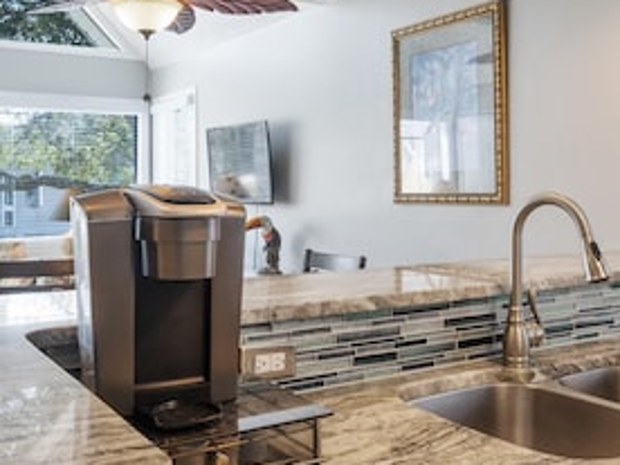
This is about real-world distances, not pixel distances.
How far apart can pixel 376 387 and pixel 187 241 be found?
2.08 ft

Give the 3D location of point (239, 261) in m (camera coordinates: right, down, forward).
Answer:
(-0.11, 0.04, 1.08)

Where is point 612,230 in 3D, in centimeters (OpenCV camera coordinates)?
(115, -1, 277)

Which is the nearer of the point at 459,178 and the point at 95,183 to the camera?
the point at 459,178

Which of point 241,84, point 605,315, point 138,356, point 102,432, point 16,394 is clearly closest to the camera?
point 102,432

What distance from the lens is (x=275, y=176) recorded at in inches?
188

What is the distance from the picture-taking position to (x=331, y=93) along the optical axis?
4.27 metres

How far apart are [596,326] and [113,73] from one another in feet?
17.1

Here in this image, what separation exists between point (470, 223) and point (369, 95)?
102 centimetres

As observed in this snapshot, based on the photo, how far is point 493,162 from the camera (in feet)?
10.6

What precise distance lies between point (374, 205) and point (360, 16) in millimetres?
1060

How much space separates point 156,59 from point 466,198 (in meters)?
3.75

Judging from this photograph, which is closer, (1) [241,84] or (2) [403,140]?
(2) [403,140]

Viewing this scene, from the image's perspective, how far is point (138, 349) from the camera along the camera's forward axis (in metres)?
1.05

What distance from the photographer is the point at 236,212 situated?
1059mm

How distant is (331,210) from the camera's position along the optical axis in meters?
4.36

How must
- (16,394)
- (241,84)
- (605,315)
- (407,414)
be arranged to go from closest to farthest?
(16,394), (407,414), (605,315), (241,84)

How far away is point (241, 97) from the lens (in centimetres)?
515

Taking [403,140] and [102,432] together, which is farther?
[403,140]

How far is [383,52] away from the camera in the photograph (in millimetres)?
3843

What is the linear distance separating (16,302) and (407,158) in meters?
2.54

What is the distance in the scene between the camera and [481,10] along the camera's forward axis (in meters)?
3.22

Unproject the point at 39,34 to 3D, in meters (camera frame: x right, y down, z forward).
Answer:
(-2.26, -1.65, 5.84)
